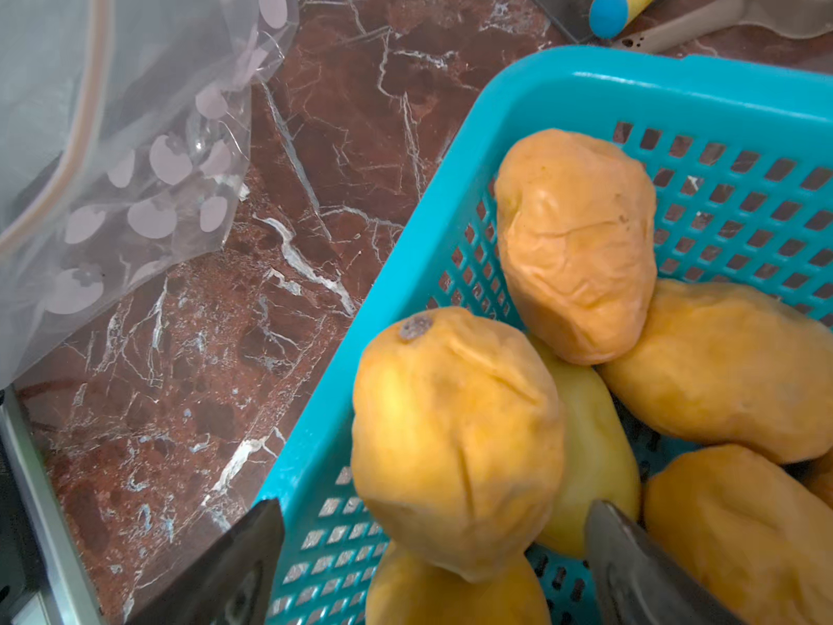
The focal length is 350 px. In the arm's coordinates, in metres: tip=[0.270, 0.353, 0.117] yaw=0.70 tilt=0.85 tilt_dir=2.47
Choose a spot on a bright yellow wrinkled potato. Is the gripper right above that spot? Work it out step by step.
Bright yellow wrinkled potato: at (458, 426)
Spot straight below the gripper: (433, 515)
Error right in the picture: about 0.010 m
Error up in the picture: about 0.020 m
Picture right, in the arm's axes = (cos(yaw), sin(yaw)) = (cos(0.70), sin(0.70)) = (0.765, 0.644)
Picture up, in the arm's axes = (-sin(yaw), cos(yaw)) = (-0.644, 0.765)
Move = error right * picture right + error up * picture up = 0.010 * (0.765, 0.644) + 0.020 * (-0.644, 0.765) = (-0.005, 0.022) m
Target = tip + move = (0.270, 0.353) + (-0.005, 0.022) = (0.265, 0.375) m
Length of the move = sqrt((-0.005)^2 + 0.022^2) = 0.023 m
Lined up (within 0.02 m)? 0.023 >= 0.02, so no
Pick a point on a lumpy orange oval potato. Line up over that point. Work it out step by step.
Lumpy orange oval potato: at (572, 191)
Spot straight below the gripper: (433, 515)
Error right in the picture: about 0.047 m
Error up in the picture: about 0.090 m
Picture right, in the arm's axes = (cos(yaw), sin(yaw)) = (cos(0.70), sin(0.70)) = (0.765, 0.644)
Picture up, in the arm's axes = (-sin(yaw), cos(yaw)) = (-0.644, 0.765)
Move = error right * picture right + error up * picture up = 0.047 * (0.765, 0.644) + 0.090 * (-0.644, 0.765) = (-0.022, 0.099) m
Target = tip + move = (0.270, 0.353) + (-0.022, 0.099) = (0.248, 0.452) m
Length of the move = sqrt((-0.022)^2 + 0.099^2) = 0.101 m
Lined up already (within 0.02 m)? 0.101 >= 0.02, so no
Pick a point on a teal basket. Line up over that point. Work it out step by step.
Teal basket: at (794, 163)
Spot straight below the gripper: (433, 515)
Error right in the picture: about 0.124 m
Error up in the picture: about 0.104 m
Picture right, in the arm's axes = (cos(yaw), sin(yaw)) = (cos(0.70), sin(0.70)) = (0.765, 0.644)
Picture up, in the arm's axes = (-sin(yaw), cos(yaw)) = (-0.644, 0.765)
Move = error right * picture right + error up * picture up = 0.124 * (0.765, 0.644) + 0.104 * (-0.644, 0.765) = (0.028, 0.159) m
Target = tip + move = (0.270, 0.353) + (0.028, 0.159) = (0.298, 0.512) m
Length of the move = sqrt(0.028^2 + 0.159^2) = 0.161 m
Lined up already (within 0.02 m)? 0.161 >= 0.02, so no
